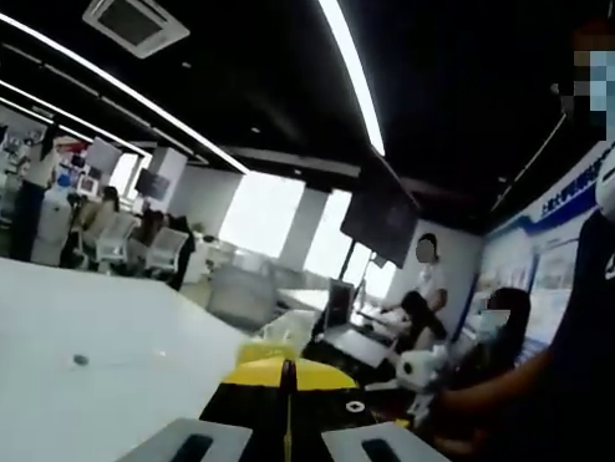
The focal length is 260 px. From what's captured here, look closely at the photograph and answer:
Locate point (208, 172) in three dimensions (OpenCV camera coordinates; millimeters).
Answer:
(-2452, -1472, 6149)

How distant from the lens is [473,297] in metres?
3.405

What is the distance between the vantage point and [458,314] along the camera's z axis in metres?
3.648

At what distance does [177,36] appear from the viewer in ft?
4.978

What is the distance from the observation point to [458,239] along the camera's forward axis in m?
4.060

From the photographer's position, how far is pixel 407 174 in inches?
142.52

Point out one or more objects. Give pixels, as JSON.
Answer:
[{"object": "block", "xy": [259, 351]}]

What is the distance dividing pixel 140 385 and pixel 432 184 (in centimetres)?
399.7

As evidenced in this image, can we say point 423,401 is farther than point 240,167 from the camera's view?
No

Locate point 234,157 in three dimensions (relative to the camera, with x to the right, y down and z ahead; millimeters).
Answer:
(-1508, -1544, 5227)

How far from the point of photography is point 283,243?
5334 millimetres

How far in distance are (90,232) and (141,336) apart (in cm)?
230.8

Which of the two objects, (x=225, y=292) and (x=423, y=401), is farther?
(x=225, y=292)

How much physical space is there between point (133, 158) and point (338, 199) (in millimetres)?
5333

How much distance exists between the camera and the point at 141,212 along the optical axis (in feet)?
10.460

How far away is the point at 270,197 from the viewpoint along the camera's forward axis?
565.7cm

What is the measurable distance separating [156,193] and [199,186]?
2.867 meters

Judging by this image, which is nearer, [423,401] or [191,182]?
[423,401]
